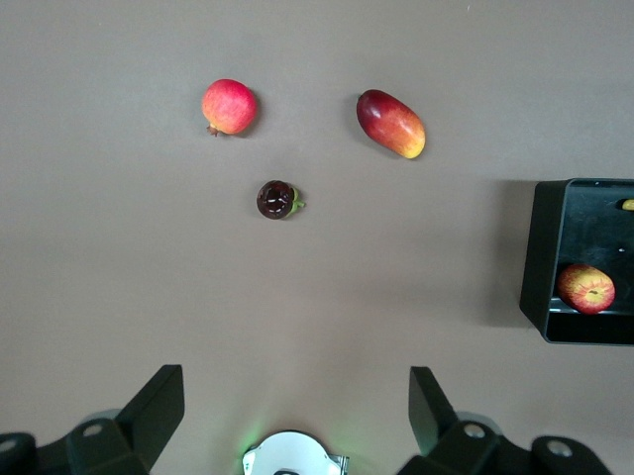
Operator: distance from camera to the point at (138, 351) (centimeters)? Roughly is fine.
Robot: I'd say 72 cm.
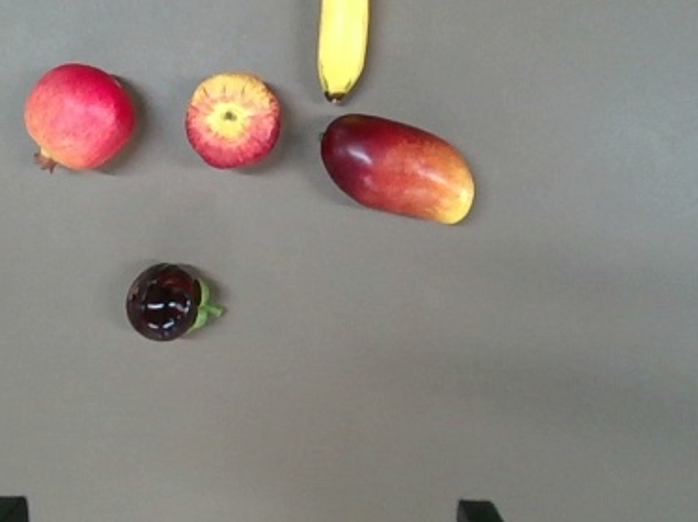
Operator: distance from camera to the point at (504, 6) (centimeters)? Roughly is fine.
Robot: I'd say 57 cm.
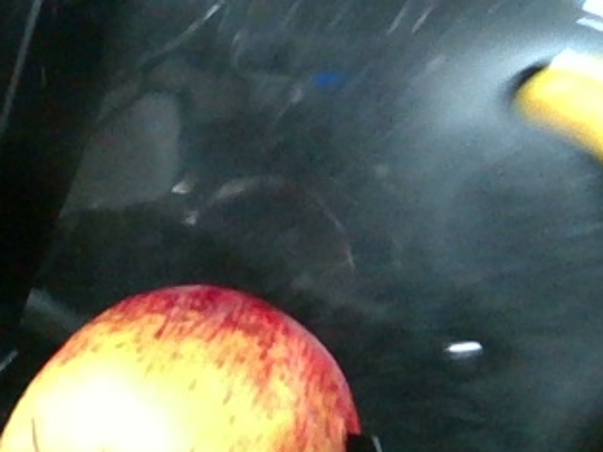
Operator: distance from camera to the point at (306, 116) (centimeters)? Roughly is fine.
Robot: I'd say 21 cm.
